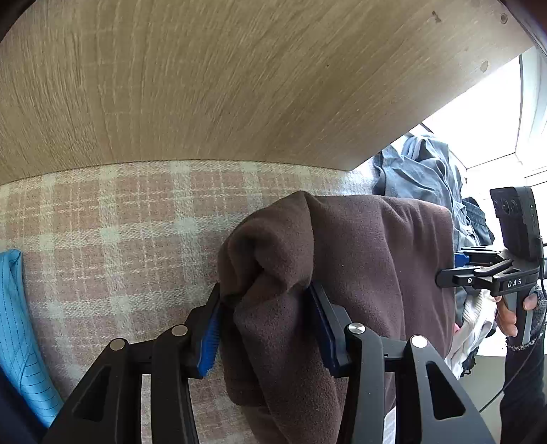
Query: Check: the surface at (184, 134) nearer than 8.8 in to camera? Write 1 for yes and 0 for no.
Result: 1
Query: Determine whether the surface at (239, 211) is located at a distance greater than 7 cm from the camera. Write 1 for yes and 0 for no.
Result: 1
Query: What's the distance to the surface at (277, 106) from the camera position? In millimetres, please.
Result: 96 mm
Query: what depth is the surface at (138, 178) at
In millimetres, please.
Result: 105 mm
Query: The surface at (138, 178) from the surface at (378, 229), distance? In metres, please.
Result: 0.147 m
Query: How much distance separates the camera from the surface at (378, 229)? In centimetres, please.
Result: 12.8 cm
